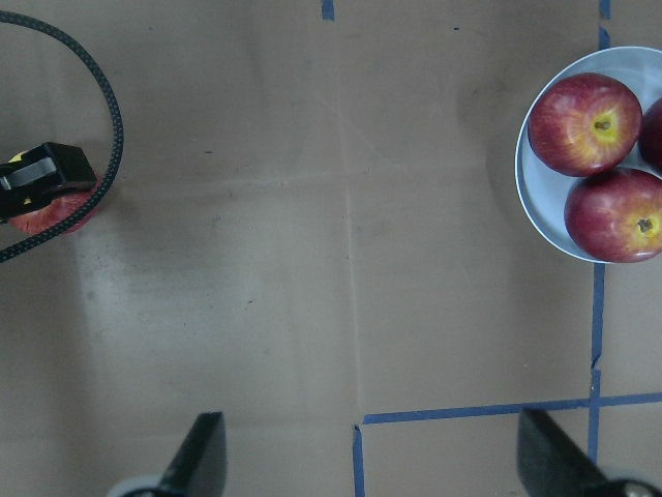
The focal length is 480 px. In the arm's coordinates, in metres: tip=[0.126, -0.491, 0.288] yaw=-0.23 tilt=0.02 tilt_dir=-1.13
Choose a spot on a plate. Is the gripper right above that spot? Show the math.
Plate: pixel (543, 188)
Spot straight below the gripper: (345, 275)
Offset right in the picture ≈ 0.175 m
Offset up in the picture ≈ 0.077 m
Picture right, in the arm's axes = (cos(yaw), sin(yaw)) = (cos(-0.23), sin(-0.23)) = (0.974, -0.228)
Picture up, in the arm's axes = (-sin(yaw), cos(yaw)) = (0.228, 0.974)
Move = offset right × picture right + offset up × picture up = 0.175 × (0.974, -0.228) + 0.077 × (0.228, 0.974) = (0.188, 0.035) m
New position = tip + move = (0.126, -0.491) + (0.188, 0.035) = (0.314, -0.456) m
Length of the move = √(0.188² + 0.035²) = 0.191 m
Lined up (within 0.02 m)? 0.191 ≥ 0.02, so no
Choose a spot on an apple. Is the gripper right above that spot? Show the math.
Apple: pixel (584, 121)
Spot straight below the gripper: (345, 275)
Offset right in the picture ≈ 0.176 m
Offset up in the picture ≈ 0.125 m
Picture right, in the arm's axes = (cos(yaw), sin(yaw)) = (cos(-0.23), sin(-0.23)) = (0.974, -0.228)
Picture up, in the arm's axes = (-sin(yaw), cos(yaw)) = (0.228, 0.974)
Move = offset right × picture right + offset up × picture up = 0.176 × (0.974, -0.228) + 0.125 × (0.228, 0.974) = (0.200, 0.082) m
New position = tip + move = (0.126, -0.491) + (0.200, 0.082) = (0.326, -0.409) m
Length of the move = √(0.200² + 0.082²) = 0.216 m
Lined up (within 0.02 m)? 0.216 ≥ 0.02, so no
